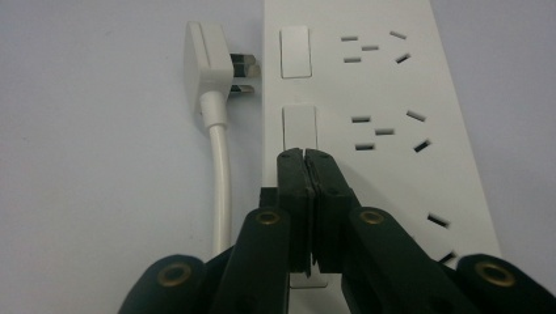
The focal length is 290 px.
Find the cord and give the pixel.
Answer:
[222,190]

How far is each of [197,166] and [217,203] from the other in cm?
3.6

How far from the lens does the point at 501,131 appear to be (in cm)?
14.0

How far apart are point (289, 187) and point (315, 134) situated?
4.9 cm

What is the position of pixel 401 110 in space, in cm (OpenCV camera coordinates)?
(5.3, -2.0, 12.1)

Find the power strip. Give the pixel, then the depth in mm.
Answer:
[394, 98], 123 mm

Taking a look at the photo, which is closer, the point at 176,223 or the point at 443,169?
the point at 443,169

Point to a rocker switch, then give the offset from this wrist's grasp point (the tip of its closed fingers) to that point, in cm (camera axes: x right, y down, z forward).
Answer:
(299,128), offset (0.1, -1.8, 0.9)

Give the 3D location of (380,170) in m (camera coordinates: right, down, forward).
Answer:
(0.041, 0.006, 0.112)

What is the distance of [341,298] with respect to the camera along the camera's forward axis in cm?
8.4

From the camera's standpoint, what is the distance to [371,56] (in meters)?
0.13

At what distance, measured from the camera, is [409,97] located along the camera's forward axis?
0.12m

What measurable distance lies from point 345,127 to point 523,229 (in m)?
0.09

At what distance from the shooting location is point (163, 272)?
0.176 feet

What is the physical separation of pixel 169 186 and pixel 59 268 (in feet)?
0.20

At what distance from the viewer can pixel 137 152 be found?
0.15 metres

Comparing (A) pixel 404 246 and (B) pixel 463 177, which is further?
(B) pixel 463 177

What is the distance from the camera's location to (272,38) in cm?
14.0

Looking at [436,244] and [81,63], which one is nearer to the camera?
[436,244]

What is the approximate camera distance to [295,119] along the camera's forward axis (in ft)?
0.40
